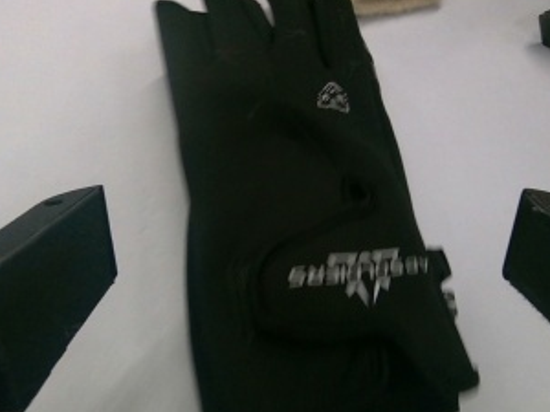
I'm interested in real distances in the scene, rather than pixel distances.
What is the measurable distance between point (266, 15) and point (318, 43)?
3.2cm

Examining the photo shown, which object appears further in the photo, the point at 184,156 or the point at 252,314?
the point at 184,156

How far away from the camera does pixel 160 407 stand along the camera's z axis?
0.439 feet

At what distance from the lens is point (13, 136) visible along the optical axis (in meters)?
0.173

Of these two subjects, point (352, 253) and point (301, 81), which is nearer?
point (352, 253)

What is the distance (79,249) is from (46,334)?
0.048ft

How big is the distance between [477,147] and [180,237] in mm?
150

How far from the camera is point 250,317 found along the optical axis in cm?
12.3

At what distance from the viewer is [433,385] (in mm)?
120

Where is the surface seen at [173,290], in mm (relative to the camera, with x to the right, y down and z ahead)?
(-39, 32, 151)

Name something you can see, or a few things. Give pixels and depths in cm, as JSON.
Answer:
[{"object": "glove", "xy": [308, 202], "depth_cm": 14.0}]

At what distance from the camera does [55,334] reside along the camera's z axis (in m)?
0.063

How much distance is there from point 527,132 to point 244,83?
0.494 ft

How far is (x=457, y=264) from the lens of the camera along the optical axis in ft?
0.551

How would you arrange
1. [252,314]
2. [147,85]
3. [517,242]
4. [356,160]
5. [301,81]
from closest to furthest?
1. [517,242]
2. [252,314]
3. [356,160]
4. [301,81]
5. [147,85]

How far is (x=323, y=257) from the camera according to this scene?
0.423ft

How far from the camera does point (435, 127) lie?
0.654 ft

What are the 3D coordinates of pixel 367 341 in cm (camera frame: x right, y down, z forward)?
(2.9, 4.2, 12.2)
